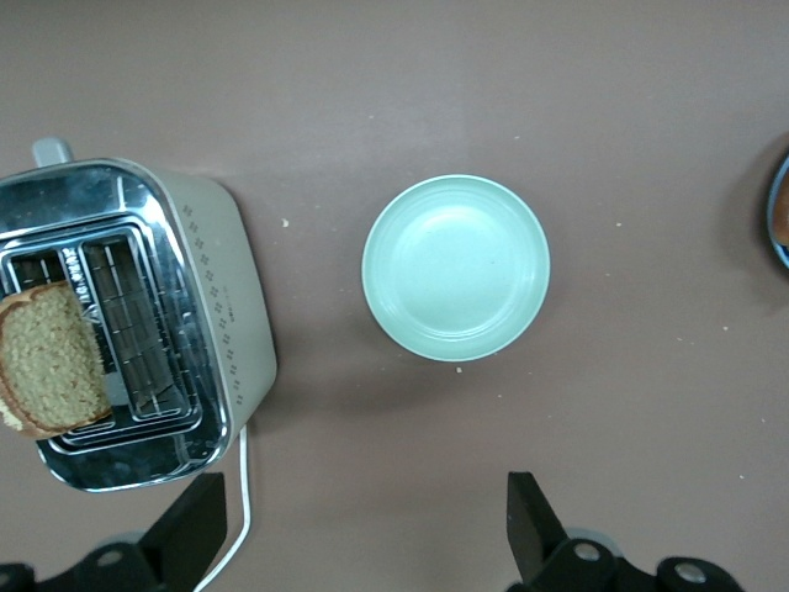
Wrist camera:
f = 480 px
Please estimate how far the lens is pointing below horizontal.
81 deg.
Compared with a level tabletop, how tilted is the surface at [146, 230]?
6 deg.
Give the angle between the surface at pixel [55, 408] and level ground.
79 deg.
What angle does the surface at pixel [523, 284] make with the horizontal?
20 deg.
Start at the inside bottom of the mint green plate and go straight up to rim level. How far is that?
0.6 inches.
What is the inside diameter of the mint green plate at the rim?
7.4 inches.
